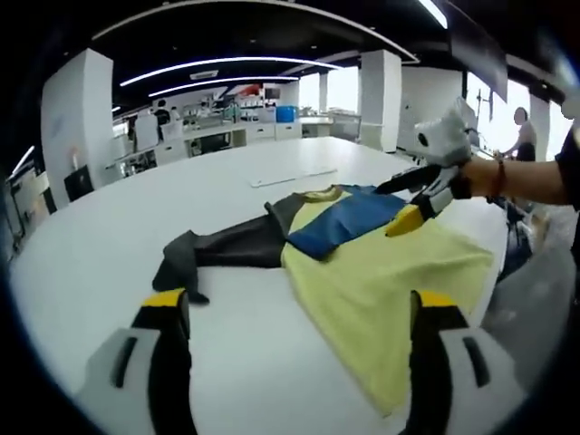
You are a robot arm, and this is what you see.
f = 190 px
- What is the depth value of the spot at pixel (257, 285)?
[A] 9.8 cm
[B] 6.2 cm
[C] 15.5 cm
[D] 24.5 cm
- D
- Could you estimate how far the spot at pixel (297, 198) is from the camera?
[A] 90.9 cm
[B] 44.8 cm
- B
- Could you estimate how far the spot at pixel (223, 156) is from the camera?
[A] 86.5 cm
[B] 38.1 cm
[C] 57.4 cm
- A
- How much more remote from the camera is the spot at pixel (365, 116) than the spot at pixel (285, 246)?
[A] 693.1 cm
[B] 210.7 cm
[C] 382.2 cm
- C
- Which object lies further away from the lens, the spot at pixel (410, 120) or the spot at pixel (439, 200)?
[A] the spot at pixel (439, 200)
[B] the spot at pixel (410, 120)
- B
